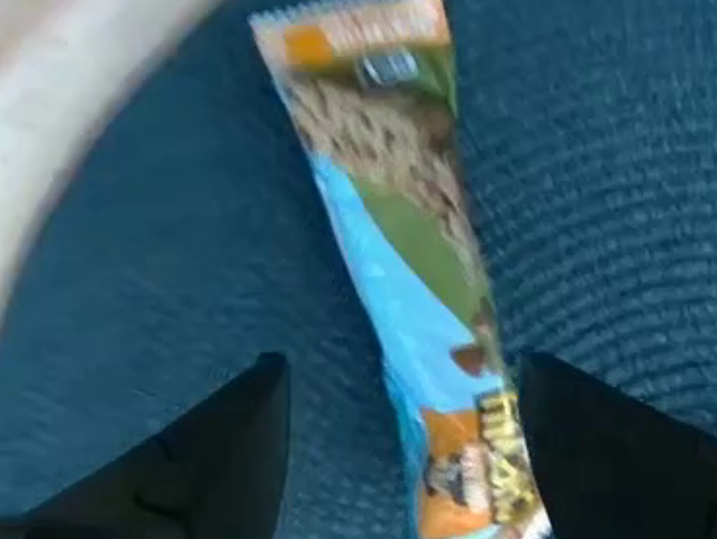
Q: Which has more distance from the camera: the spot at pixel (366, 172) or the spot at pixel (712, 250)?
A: The spot at pixel (712, 250).
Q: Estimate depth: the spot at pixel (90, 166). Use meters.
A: 0.144 meters.
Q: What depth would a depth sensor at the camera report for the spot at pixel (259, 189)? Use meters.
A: 0.147 meters.
